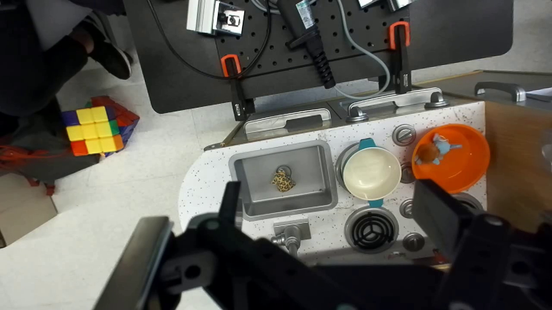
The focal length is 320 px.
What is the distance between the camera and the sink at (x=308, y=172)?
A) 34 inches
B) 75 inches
A

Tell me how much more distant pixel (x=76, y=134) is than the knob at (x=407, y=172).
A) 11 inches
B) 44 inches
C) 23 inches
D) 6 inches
C

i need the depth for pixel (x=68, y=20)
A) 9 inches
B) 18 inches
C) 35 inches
C

